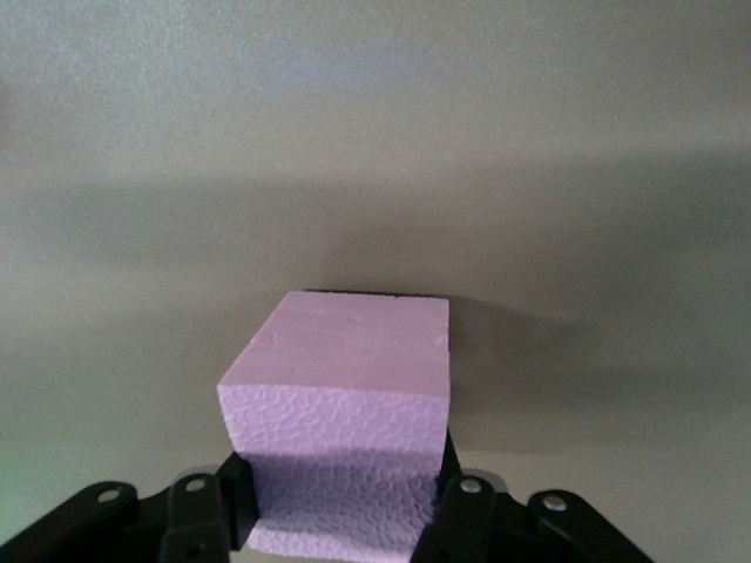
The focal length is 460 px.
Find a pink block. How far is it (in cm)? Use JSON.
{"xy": [335, 393], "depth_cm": 11.5}
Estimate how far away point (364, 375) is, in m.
0.119
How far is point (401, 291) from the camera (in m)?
0.173
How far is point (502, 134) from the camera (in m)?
0.149
